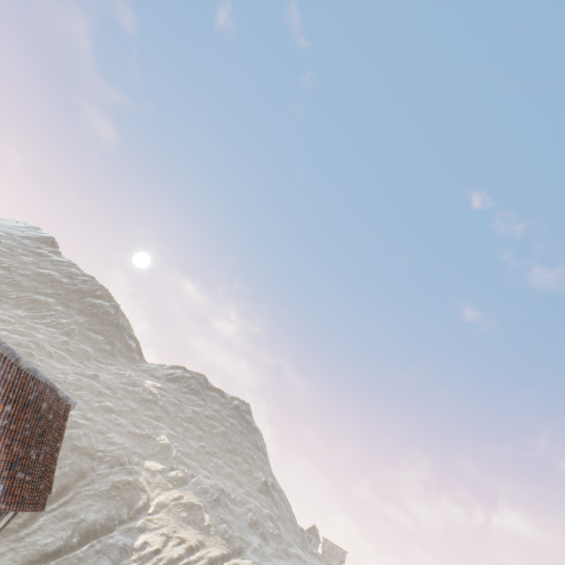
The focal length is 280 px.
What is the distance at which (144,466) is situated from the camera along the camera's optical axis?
47.3 meters

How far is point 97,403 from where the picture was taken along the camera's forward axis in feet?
183

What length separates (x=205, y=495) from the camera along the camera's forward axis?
50125 millimetres

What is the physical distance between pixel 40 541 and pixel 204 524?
23.7m

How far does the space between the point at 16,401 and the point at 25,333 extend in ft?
240

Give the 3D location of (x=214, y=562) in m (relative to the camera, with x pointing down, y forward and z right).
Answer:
(35.07, 35.34, -8.45)

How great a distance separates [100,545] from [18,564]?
702cm

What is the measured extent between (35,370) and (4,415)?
1733 millimetres

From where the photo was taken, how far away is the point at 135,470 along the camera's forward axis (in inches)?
1698

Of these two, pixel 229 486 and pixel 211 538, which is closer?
pixel 211 538

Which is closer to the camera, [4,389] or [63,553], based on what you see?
[4,389]

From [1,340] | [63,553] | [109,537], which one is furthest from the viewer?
[109,537]

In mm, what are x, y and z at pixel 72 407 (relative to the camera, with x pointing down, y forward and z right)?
(5783, 13078, -9706)

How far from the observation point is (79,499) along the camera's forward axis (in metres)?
31.8

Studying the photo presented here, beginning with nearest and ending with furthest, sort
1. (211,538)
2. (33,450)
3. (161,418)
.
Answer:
(33,450)
(211,538)
(161,418)

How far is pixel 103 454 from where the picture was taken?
139ft

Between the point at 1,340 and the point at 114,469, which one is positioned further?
the point at 114,469

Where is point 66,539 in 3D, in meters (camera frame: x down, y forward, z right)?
(24.25, 26.62, -20.34)

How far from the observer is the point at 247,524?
5228 centimetres

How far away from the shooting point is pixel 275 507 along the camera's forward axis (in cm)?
7725

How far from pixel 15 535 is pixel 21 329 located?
53.4 meters

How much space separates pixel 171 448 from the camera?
5912 centimetres

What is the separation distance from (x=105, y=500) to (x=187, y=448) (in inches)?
1374
